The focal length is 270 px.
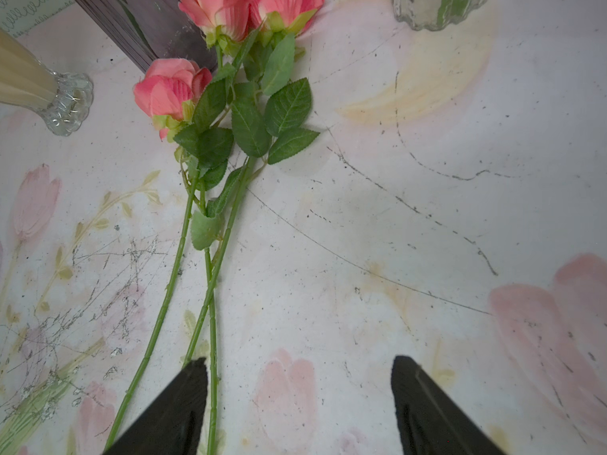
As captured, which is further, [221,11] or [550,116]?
[221,11]

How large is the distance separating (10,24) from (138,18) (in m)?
0.567

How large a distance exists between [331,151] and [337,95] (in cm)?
5.1

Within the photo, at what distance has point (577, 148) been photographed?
17.6 centimetres

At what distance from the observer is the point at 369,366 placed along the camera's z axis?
19.8cm

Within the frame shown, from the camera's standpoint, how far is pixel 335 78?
245 mm

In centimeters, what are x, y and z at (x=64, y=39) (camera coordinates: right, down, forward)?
(-40.8, -30.0, 43.7)

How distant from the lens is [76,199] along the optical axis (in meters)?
0.350

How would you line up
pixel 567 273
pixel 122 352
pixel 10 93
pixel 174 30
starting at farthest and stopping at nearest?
pixel 10 93, pixel 122 352, pixel 174 30, pixel 567 273

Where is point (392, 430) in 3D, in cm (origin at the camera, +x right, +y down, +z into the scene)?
(6.0, 12.9, 18.7)

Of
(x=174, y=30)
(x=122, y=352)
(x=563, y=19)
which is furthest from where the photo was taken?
(x=122, y=352)

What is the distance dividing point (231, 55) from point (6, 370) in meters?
0.464

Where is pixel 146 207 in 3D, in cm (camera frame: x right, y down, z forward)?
(-18.1, -2.2, 30.2)

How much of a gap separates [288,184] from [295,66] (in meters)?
0.115

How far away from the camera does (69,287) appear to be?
1.070 ft

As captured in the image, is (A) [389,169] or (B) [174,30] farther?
(B) [174,30]

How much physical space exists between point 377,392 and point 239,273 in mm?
142

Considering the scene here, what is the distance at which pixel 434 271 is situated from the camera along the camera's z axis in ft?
0.632

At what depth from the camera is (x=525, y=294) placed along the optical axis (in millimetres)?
174

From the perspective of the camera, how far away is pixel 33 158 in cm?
40.4

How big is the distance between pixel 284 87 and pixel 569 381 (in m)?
0.278

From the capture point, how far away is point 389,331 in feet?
0.646

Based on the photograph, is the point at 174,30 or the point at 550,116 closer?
the point at 550,116
